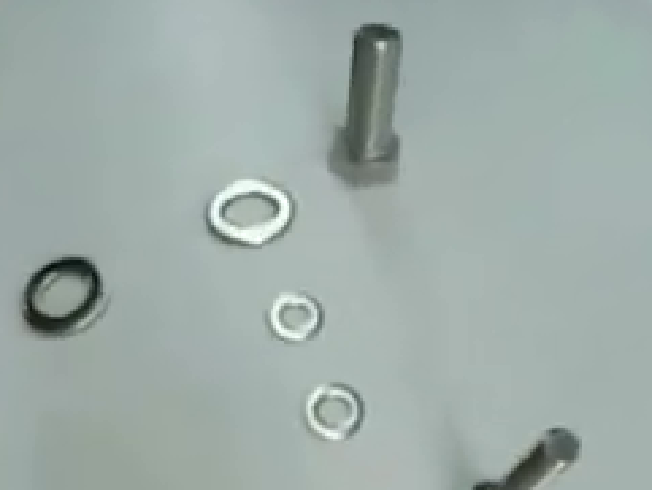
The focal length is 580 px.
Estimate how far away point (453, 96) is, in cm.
28.9
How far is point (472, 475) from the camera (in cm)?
16.9
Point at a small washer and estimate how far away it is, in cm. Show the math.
Position in the image: (252, 236)
Opposite edges: (209, 212), (293, 212)
Apparent size = 293 − 209 = 84 px
Real size ≈ 3.5 cm
Depth = focal length × real size ÷ apparent size = 580 × 3.5 ÷ 84 = 24.2 cm
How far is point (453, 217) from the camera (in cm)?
23.4
